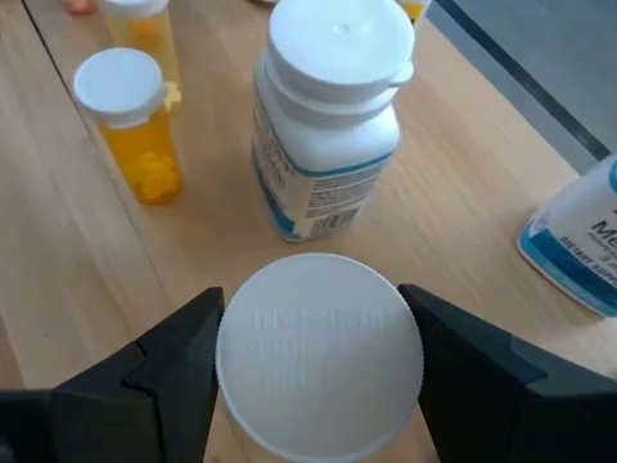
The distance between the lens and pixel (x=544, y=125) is 1574 millimetres.
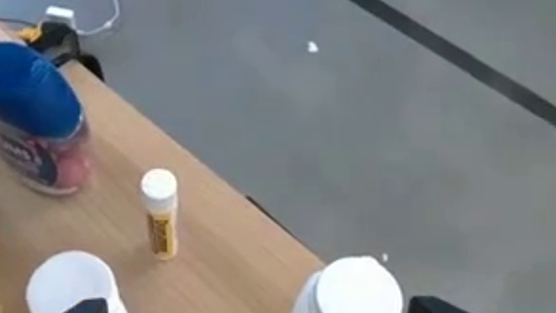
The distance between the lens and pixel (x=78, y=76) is 435 millimetres.
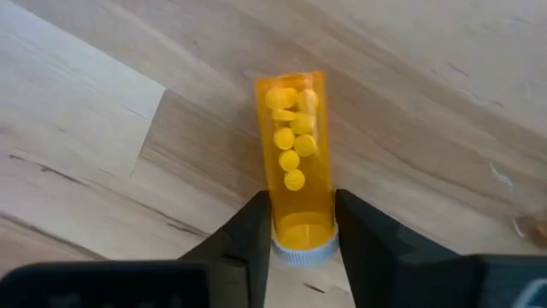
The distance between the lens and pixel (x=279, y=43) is 98 millimetres.
